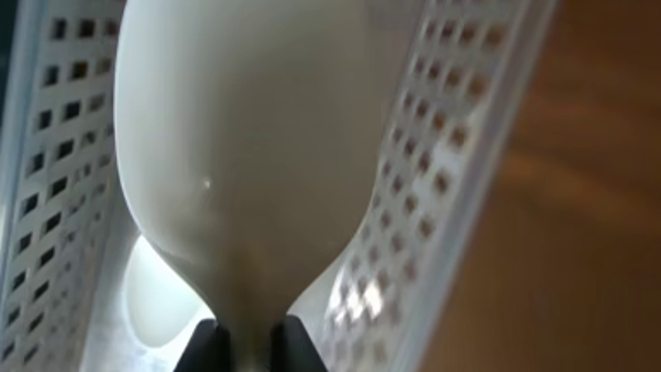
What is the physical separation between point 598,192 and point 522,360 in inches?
3.19

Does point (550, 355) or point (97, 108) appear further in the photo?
point (550, 355)

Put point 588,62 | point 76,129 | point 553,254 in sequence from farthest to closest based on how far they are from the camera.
point 553,254 > point 588,62 > point 76,129

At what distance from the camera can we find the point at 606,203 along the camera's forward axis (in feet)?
0.81

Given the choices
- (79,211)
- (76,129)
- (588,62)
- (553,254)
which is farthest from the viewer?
(553,254)

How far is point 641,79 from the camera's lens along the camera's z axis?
23.2 cm

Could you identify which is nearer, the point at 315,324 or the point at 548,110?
the point at 548,110

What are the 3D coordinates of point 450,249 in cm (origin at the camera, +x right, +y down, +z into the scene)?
(5.0, 2.7, 25.0)

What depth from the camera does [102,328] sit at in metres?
0.24

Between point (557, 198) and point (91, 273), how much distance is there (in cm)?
19.8

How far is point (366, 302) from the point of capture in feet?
0.82

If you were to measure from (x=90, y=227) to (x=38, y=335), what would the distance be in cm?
4.6

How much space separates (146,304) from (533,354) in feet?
0.56

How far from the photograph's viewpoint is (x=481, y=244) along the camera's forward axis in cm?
25.0

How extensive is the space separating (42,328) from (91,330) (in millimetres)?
47

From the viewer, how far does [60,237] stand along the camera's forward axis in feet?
0.63

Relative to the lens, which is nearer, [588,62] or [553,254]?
[588,62]

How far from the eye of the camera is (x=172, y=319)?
0.24 meters

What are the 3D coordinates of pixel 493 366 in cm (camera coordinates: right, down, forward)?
(7.1, 8.0, 26.7)

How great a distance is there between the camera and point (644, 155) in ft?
0.79

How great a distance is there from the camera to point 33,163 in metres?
0.15

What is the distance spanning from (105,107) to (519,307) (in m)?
0.19

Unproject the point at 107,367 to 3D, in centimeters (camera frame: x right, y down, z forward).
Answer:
(-10.5, 8.6, 25.3)
